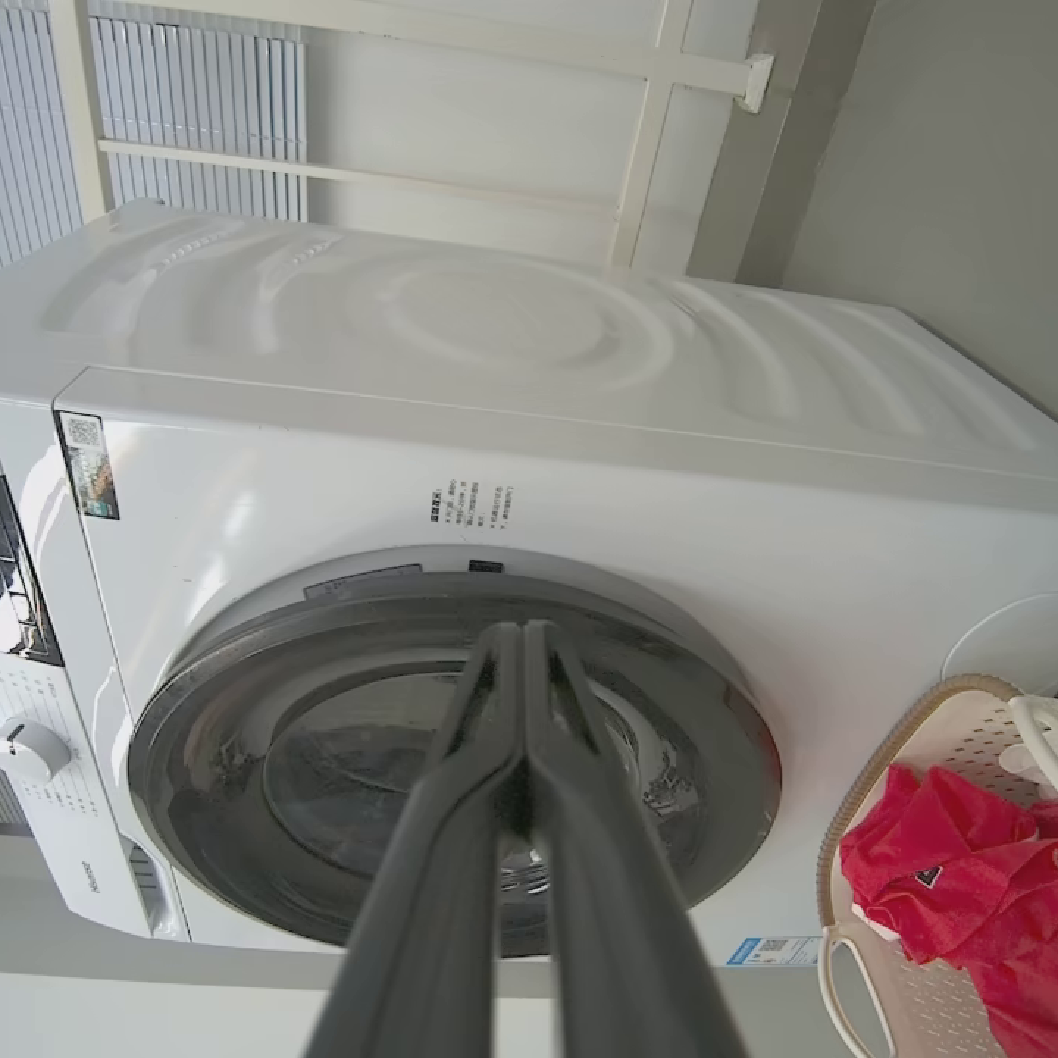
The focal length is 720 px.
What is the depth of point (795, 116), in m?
0.968
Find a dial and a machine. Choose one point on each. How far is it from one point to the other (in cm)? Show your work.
Dial: at (28, 751), depth ~ 51.9 cm
Machine: at (516, 443), depth ~ 41.2 cm
Difference in the image plane ~ 40.3 cm
Depth difference = 51.9 - 41.2 = 10.7 cm
Straight-line distance = sqrt(difference in the image plane**2 + depth difference**2) = sqrt(40.3**2 + 10.7**2) = 41.7 cm
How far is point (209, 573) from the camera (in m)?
0.435
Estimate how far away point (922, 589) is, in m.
0.454
